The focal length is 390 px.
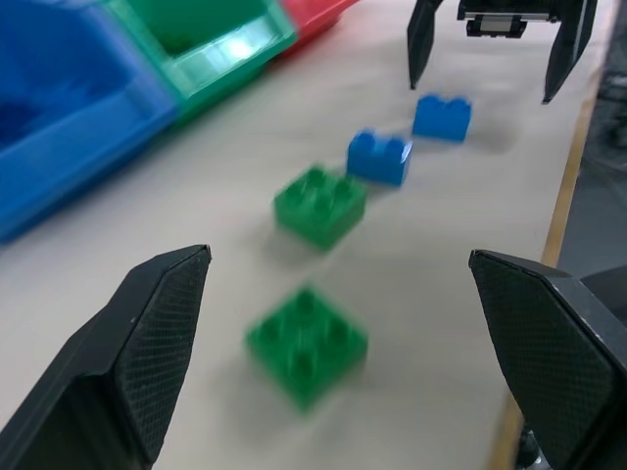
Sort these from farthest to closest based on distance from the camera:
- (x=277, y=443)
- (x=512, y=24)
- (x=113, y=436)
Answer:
1. (x=512, y=24)
2. (x=277, y=443)
3. (x=113, y=436)

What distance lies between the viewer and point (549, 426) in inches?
2.76

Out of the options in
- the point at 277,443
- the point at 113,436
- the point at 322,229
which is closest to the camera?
the point at 113,436

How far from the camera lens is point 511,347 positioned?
0.275ft

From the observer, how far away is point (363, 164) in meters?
0.217

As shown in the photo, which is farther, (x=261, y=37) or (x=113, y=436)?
(x=261, y=37)

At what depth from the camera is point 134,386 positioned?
0.061 metres

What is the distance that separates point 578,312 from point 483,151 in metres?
0.182

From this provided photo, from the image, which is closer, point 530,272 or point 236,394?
point 530,272

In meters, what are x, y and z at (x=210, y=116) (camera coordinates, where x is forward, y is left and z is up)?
(0.276, 0.074, 0.086)

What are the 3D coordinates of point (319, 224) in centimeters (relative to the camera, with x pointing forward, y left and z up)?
(18.1, -0.3, 0.6)

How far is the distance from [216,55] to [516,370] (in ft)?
0.849

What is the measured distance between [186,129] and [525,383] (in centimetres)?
25.2

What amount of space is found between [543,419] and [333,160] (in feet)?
0.605

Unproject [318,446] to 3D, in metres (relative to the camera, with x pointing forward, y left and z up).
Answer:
(0.121, -0.002, -0.066)

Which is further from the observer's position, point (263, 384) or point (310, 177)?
point (310, 177)

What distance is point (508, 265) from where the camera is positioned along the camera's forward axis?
0.279 ft

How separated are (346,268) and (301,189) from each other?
4.8 cm

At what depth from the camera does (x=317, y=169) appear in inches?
7.95

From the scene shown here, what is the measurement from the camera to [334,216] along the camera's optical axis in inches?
7.23

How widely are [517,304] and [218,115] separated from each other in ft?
0.806

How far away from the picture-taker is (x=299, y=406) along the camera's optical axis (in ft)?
0.425

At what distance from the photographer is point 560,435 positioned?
0.220ft
